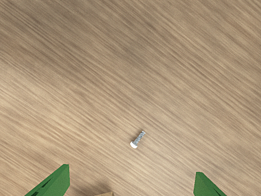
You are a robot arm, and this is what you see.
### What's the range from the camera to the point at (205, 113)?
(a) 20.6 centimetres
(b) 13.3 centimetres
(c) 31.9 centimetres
(a) 20.6 centimetres

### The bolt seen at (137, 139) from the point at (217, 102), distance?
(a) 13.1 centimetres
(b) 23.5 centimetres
(a) 13.1 centimetres

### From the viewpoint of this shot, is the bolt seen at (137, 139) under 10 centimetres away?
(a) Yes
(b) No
(b) No

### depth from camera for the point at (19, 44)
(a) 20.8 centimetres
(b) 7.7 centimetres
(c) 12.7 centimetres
(a) 20.8 centimetres

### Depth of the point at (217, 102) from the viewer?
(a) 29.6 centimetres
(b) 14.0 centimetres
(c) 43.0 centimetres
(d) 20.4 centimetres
(d) 20.4 centimetres

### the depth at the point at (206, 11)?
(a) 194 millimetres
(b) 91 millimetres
(a) 194 millimetres

